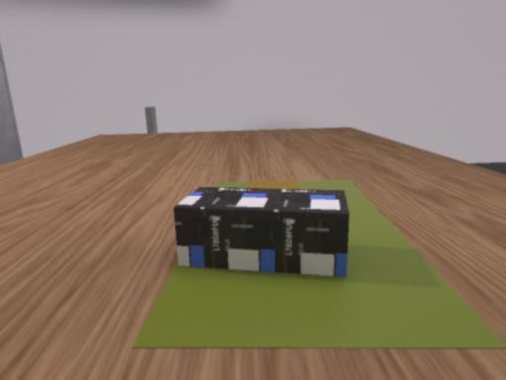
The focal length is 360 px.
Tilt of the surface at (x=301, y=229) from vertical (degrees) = 0
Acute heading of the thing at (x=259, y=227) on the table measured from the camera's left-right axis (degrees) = 11
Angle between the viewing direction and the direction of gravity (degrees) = 75
